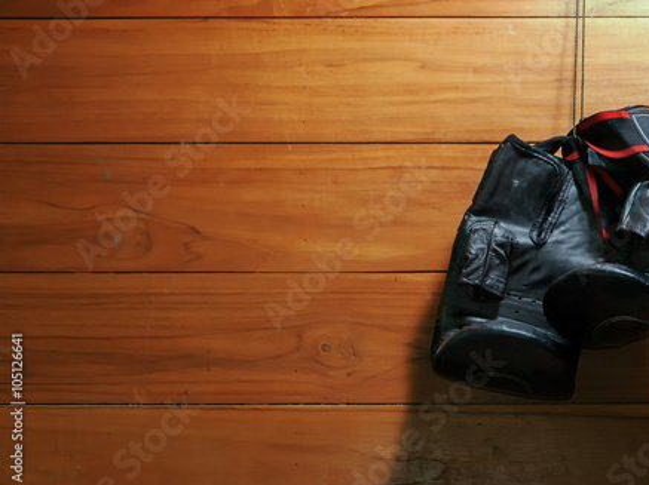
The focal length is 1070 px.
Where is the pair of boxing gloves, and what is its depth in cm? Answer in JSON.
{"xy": [571, 255], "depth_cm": 121.5}
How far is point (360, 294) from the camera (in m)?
1.287
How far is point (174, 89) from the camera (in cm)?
131.2
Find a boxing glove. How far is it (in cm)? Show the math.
Pixel: (514, 275)
Edge pixels: (496, 390), (538, 144)
Size in the image = √((538 − 496)² + (390 − 144)²) = 250 px
True size ≈ 28.3 cm
Distance from the camera = focal length × true size / size in the image = 1070 × 28.3 / 250 = 121.1 cm
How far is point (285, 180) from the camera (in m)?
1.301
